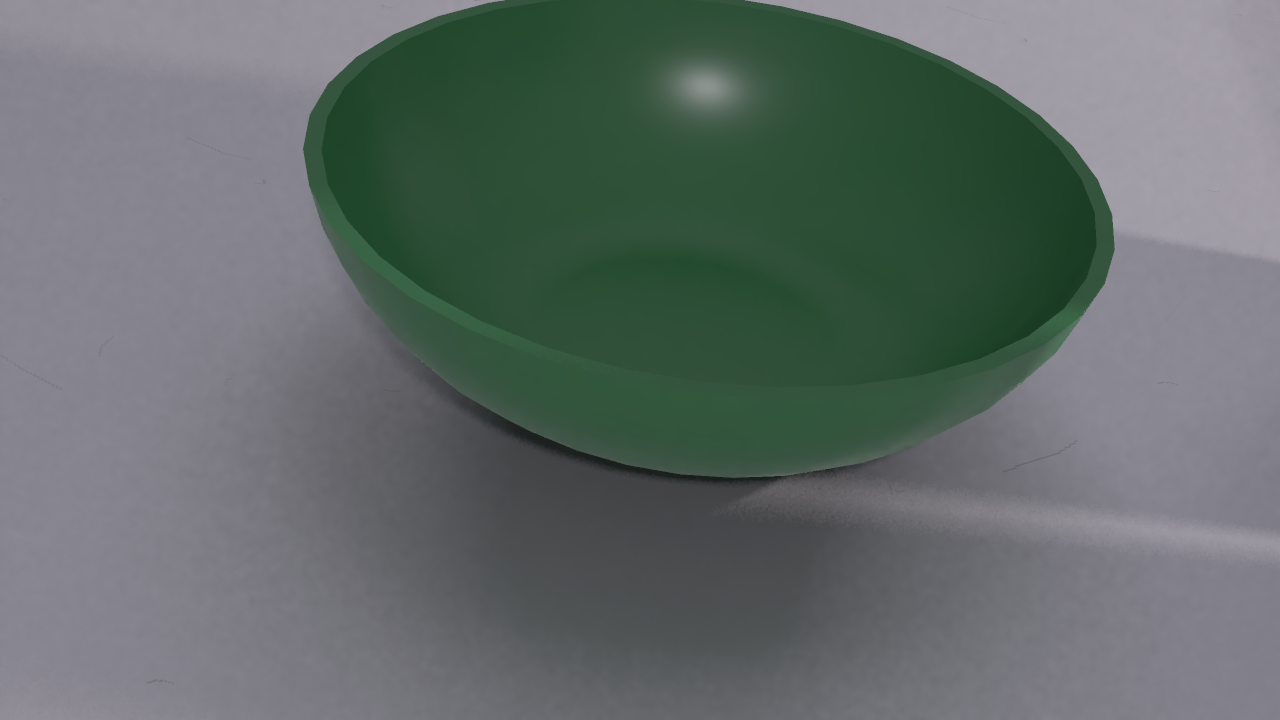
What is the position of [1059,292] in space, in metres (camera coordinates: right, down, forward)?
(0.071, -0.011, 0.372)

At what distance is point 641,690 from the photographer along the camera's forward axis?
321 mm

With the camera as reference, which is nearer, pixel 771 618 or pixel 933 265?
pixel 771 618

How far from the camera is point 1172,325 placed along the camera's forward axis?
423mm

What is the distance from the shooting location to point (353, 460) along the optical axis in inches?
14.13

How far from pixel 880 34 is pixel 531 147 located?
0.231ft

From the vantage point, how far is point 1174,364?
41.1 cm

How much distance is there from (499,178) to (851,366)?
0.251 ft

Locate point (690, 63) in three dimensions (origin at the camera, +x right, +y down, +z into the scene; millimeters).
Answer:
(10, -58, 430)

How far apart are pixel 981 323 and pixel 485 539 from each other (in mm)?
100

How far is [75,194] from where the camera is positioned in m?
0.418

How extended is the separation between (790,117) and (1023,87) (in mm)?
94

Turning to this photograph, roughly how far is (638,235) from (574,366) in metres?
0.105

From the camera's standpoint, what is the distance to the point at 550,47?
423 mm

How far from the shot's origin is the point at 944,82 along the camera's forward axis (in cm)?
41.5

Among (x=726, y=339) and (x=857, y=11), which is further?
(x=857, y=11)

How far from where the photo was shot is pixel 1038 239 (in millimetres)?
390

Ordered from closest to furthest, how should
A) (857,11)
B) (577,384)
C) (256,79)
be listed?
(577,384)
(256,79)
(857,11)

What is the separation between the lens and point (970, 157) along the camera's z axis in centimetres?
41.1

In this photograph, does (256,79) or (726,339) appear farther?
(256,79)

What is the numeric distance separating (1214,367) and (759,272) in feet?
0.284

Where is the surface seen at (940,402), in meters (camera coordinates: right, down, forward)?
(0.045, 0.006, 0.330)

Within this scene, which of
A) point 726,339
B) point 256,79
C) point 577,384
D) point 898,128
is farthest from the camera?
point 256,79
